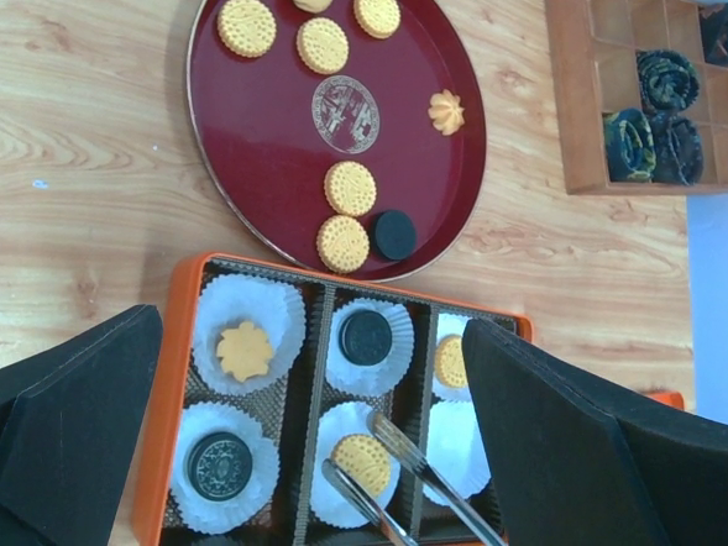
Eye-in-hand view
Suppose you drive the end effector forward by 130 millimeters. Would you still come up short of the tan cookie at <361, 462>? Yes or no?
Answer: No
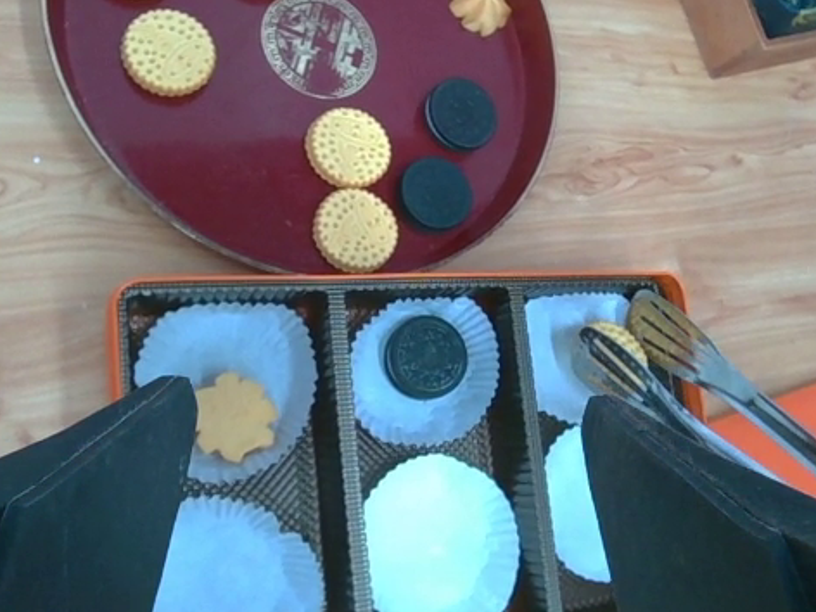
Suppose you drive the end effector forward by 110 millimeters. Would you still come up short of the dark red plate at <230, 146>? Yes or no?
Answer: Yes
